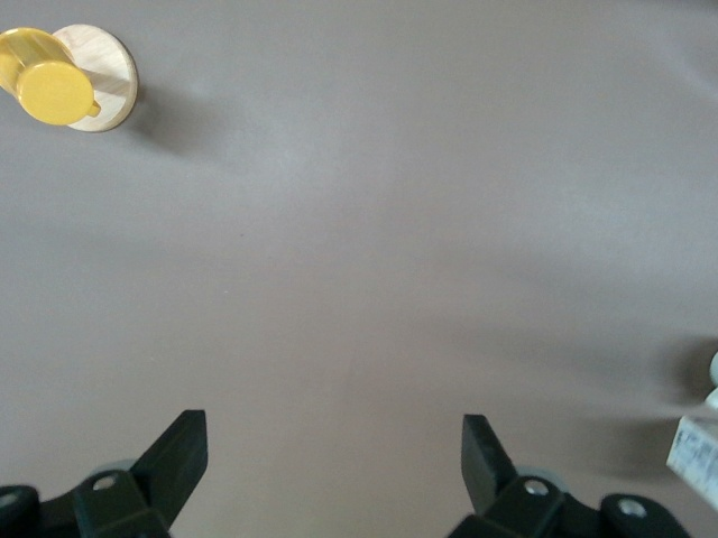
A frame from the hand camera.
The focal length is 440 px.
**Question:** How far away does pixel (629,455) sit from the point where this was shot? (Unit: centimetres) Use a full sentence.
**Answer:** Along the camera's viewing axis, pixel (629,455) is 59.7 centimetres out.

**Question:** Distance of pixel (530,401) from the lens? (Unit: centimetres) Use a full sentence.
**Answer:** Pixel (530,401) is at a depth of 59.5 centimetres.

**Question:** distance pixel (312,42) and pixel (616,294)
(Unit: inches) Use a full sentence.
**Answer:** The Euclidean distance from pixel (312,42) to pixel (616,294) measures 20.0 inches.

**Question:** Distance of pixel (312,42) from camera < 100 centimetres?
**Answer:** Yep

